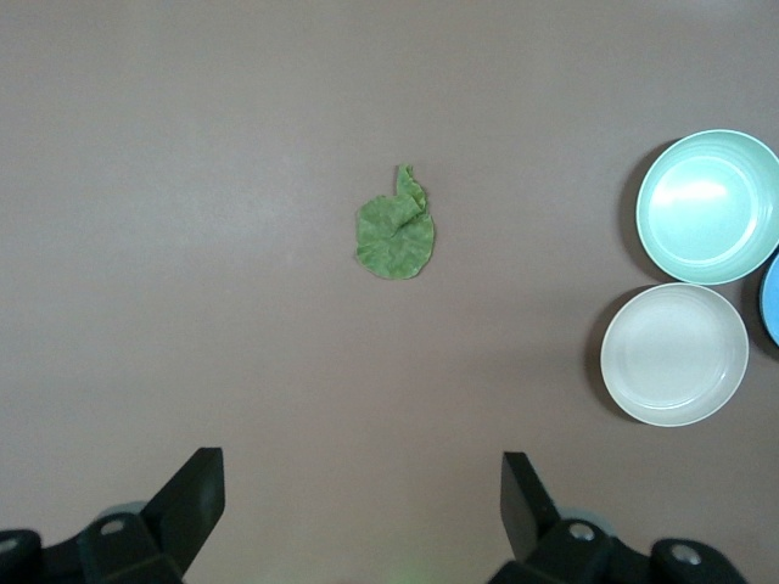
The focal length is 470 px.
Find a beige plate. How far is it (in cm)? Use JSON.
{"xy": [672, 353], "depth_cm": 64.2}
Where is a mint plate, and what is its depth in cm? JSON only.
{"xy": [709, 207], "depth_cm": 61.8}
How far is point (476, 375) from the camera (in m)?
0.66
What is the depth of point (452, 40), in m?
0.60
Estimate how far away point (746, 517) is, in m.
0.68
